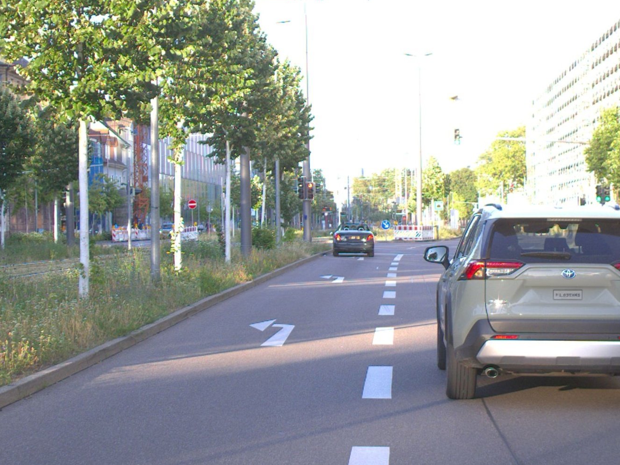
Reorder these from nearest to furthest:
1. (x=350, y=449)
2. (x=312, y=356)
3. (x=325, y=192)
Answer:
(x=350, y=449) → (x=312, y=356) → (x=325, y=192)

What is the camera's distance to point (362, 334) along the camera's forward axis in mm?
20725

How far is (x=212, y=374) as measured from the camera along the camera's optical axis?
15.7 metres

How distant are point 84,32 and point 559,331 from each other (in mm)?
12558

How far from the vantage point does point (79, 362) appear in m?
15.6

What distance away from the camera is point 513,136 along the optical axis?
3092 inches

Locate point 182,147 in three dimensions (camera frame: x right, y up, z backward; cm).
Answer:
(-264, 175, -3324)

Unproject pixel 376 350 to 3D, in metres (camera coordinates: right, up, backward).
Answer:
(0.76, -1.34, -18.40)

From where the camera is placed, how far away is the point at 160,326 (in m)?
19.8

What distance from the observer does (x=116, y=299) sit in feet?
75.4

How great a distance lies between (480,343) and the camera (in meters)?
12.3

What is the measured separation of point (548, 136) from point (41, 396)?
66498mm

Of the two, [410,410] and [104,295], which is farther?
[104,295]

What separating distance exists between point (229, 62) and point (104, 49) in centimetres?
939

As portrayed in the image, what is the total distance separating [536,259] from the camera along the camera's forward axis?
12146 millimetres

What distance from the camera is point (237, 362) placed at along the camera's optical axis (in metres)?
17.0

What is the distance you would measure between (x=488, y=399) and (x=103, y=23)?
11297mm

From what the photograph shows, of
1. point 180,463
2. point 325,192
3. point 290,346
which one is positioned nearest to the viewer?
point 180,463

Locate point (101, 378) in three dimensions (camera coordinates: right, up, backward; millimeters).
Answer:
(-1970, -1374, -15158)

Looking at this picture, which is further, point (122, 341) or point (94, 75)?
point (94, 75)

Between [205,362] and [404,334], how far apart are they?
447 centimetres

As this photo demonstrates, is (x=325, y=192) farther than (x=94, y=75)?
Yes

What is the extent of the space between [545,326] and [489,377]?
2.41ft
